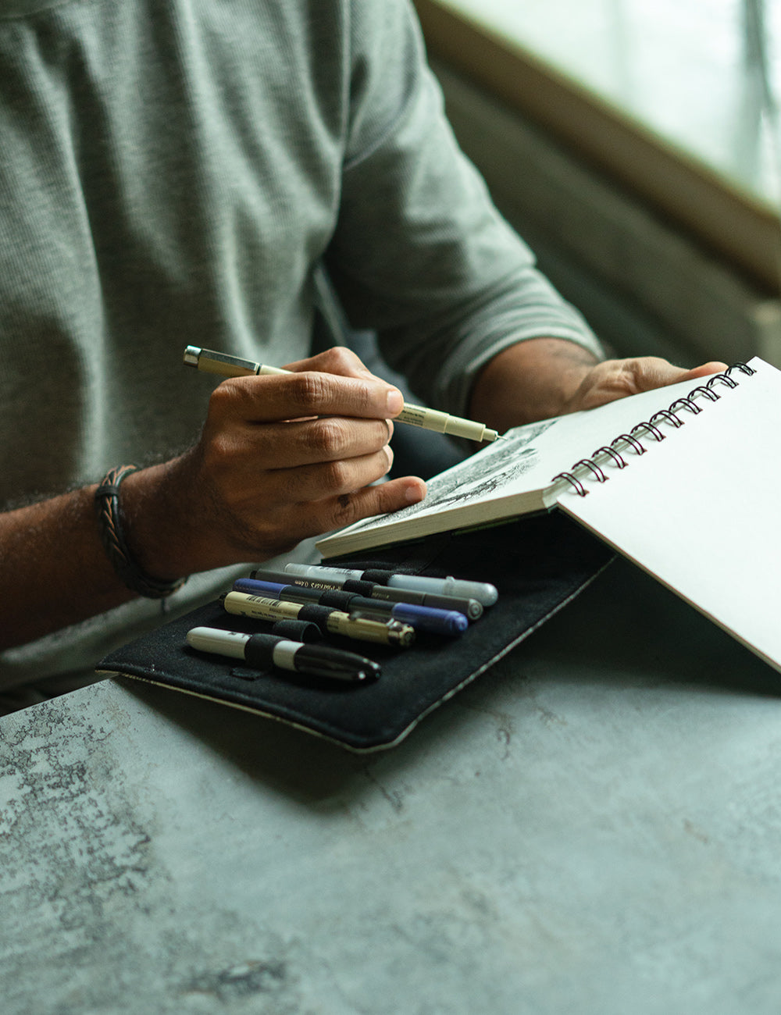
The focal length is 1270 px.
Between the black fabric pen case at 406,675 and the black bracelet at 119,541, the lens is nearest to the black fabric pen case.
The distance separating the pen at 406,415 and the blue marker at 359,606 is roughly 12 cm.
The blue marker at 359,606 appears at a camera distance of 50 cm.
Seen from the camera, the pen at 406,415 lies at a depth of 59 cm.
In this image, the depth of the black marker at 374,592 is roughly 51 cm.
